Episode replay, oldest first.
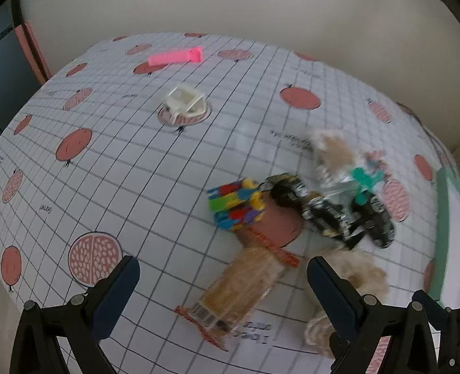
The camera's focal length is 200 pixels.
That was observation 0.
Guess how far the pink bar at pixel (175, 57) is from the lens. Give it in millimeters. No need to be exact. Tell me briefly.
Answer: 340 millimetres from the camera.
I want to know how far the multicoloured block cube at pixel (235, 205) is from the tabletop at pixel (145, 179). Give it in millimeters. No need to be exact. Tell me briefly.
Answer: About 115 millimetres apart.
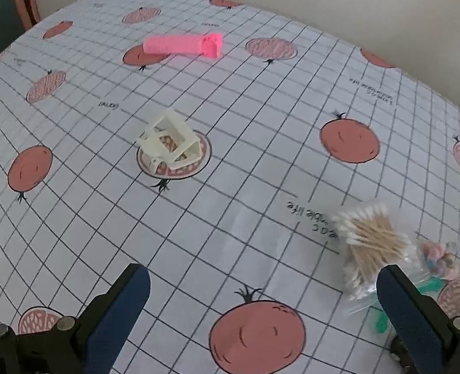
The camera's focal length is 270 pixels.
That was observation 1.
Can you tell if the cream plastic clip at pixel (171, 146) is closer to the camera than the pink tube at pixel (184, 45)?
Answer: Yep.
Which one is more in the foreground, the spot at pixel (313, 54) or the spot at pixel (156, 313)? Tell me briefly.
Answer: The spot at pixel (156, 313), I think.
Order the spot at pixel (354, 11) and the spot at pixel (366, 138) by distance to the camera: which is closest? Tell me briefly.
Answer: The spot at pixel (366, 138), it seems.
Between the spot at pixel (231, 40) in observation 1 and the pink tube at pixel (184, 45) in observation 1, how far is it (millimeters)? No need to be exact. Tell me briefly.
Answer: Roughly 77 millimetres.
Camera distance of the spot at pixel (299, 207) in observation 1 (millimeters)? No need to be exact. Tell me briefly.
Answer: Roughly 232 millimetres from the viewpoint.
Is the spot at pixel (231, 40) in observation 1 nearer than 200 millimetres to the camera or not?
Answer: Nope.
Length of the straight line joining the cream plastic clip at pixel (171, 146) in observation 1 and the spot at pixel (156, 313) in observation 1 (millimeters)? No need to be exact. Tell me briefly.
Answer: Estimated: 137 millimetres.
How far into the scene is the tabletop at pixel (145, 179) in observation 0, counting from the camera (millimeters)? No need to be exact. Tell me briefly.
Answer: Maybe 222 millimetres.
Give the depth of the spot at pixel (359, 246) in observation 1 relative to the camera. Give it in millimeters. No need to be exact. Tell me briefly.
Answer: Depth: 188 millimetres.
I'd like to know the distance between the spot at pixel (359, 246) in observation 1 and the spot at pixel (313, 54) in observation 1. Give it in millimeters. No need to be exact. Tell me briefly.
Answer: approx 295 millimetres
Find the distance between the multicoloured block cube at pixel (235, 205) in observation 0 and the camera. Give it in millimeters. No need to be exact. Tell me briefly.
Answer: Its depth is about 181 millimetres.
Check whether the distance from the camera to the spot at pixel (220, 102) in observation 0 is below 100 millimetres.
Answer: Nope.
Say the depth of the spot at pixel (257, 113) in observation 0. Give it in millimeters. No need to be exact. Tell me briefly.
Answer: Estimated at 290 millimetres.
